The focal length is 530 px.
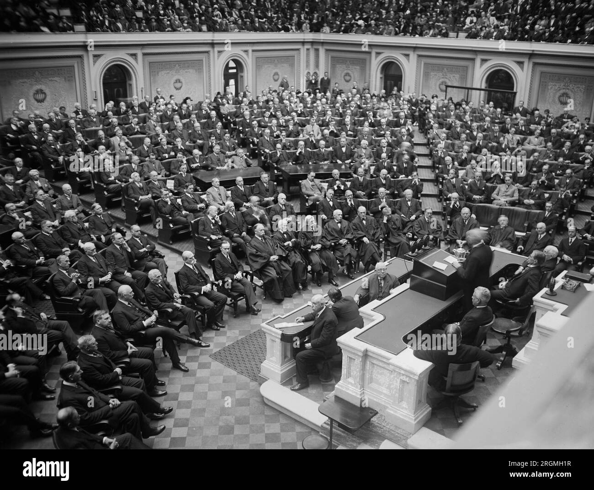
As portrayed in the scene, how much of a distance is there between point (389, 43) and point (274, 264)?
1806 cm

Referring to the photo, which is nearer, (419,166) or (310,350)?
(310,350)

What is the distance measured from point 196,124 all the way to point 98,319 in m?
11.2

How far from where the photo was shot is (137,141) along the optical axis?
50.0 feet

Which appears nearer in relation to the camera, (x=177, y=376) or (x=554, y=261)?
(x=177, y=376)

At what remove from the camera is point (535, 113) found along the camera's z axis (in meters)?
18.4

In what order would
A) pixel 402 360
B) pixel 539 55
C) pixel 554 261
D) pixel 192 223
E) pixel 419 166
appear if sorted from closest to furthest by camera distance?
pixel 402 360, pixel 554 261, pixel 192 223, pixel 419 166, pixel 539 55

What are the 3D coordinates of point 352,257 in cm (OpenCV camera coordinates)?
(109, 25, 1032)

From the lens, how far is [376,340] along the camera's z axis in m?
5.98

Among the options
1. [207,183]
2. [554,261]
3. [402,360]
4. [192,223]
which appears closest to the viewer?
[402,360]

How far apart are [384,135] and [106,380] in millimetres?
12441

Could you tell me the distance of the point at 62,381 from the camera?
5.15 m

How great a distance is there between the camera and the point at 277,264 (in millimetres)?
9391

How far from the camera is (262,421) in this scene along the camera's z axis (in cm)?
620

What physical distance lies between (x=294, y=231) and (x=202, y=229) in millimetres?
1739

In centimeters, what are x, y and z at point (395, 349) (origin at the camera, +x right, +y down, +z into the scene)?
(108, 115, 580)

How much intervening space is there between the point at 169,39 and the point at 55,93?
17.0ft

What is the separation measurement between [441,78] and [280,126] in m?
9.77

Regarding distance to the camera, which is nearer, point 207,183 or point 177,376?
point 177,376

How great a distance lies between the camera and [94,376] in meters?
5.57

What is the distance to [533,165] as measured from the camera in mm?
13625

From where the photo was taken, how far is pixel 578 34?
18797mm

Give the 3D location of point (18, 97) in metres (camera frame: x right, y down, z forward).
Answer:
(-8.43, -4.46, 15.98)
